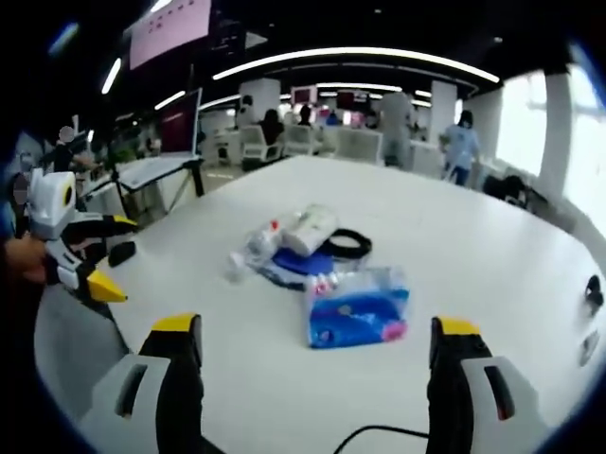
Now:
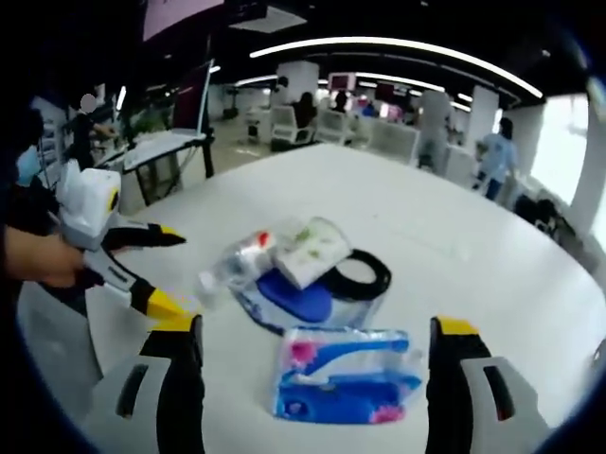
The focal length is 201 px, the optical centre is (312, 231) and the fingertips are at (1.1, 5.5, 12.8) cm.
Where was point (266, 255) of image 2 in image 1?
[278, 236]
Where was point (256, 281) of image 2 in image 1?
[271, 258]
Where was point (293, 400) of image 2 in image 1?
[322, 330]
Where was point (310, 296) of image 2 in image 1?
[315, 261]
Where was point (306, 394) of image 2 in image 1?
[331, 325]
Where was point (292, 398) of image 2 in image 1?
[321, 328]
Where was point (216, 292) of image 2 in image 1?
[241, 271]
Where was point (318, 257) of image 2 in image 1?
[318, 229]
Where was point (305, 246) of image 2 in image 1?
[307, 223]
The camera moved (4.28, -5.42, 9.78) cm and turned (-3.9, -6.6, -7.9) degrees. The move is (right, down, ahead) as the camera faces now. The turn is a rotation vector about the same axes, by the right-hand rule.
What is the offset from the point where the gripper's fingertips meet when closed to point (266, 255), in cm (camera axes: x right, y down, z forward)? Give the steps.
Match in image 1: (278, 236)
Lens distortion: small
Without the rotation = (278, 236) rotated by (3.9, 6.6, 7.9) degrees = (302, 219)
Disparity in x = 302 - 266 = 36 px
Pixels from centre = 302 - 312 = -10 px
Depth = (focal length * move right - pixels from centre * move ahead) / disparity = (201 * 4.28 - (-10) * 9.78) / 36 = (860.28 - (-97.8)) / 36 = 958.08 / 36 = 26.6 cm
Right of the camera ≈ -6.2 cm
Down from the camera ≈ 3.3 cm
Offset = (right, down, depth) - fingertips = (-6.2, 3.3, 26.6) - (1.1, 5.5, 12.8) = (-7.3, -2.2, 13.8) cm
Between the fingers? no
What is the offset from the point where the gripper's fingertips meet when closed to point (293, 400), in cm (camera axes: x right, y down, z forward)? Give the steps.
Match in image 1: (322, 330)
Lens distortion: too large to triangulate
Depth ≈ 14.2 cm
Right of the camera ≈ -1.9 cm
Down from the camera ≈ 16.4 cm
Offset = (right, down, depth) - fingertips = (-1.9, 16.4, 14.2) - (1.1, 5.5, 12.8) = (-3.0, 10.9, 1.4) cm
Between the fingers? no
